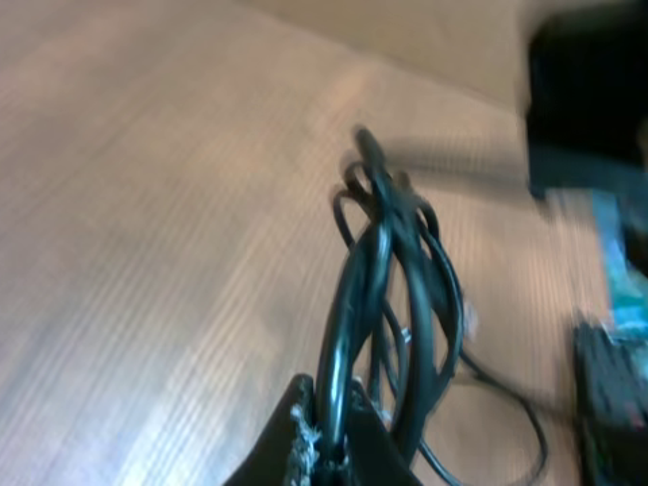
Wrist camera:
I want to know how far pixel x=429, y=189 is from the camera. 56.8 centimeters
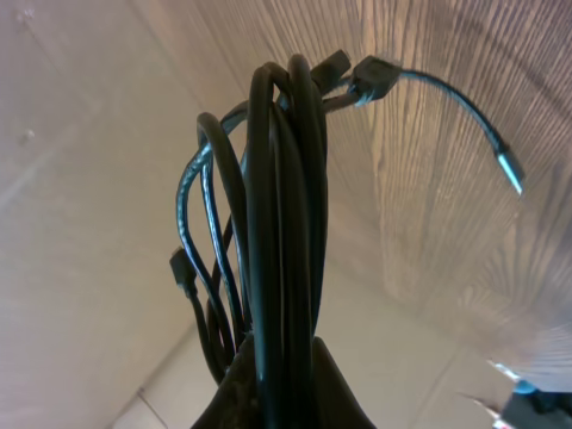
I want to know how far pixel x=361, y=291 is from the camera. 110.0 centimeters
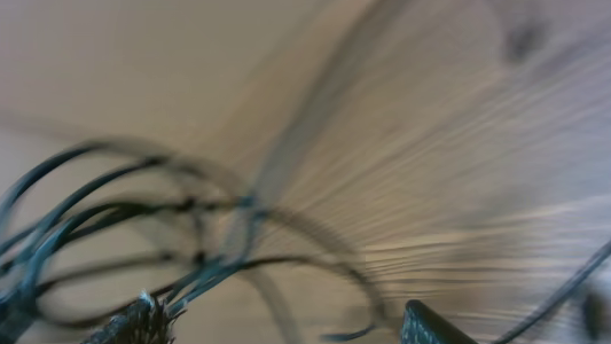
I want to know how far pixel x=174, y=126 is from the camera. 92.1 centimeters
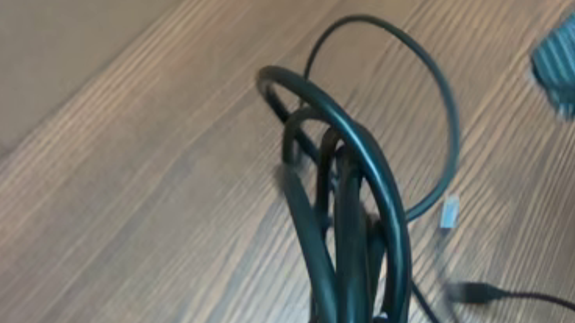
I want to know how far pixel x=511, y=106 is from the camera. 46.9 centimeters
